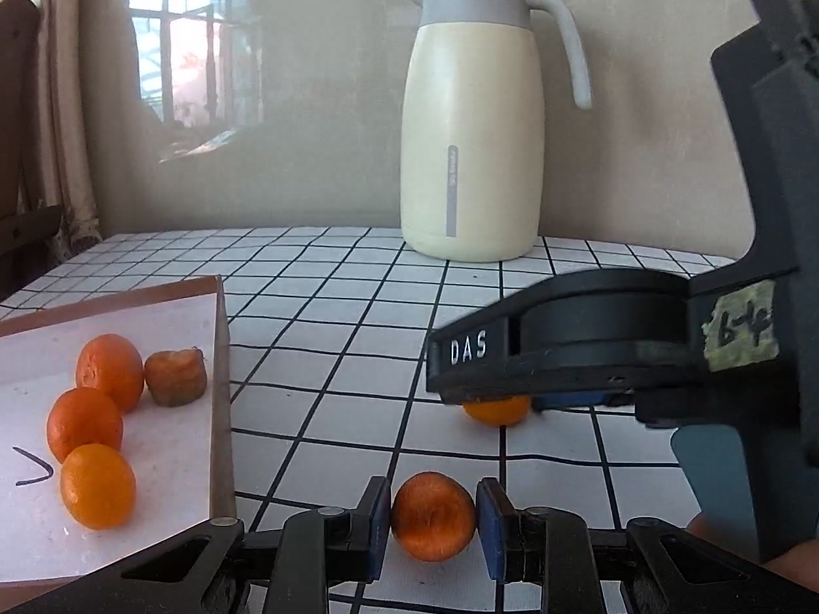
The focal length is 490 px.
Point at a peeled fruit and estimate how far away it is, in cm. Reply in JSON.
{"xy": [433, 525], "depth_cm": 13.1}
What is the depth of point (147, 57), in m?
0.459
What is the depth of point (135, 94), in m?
0.486
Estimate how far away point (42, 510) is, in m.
0.162
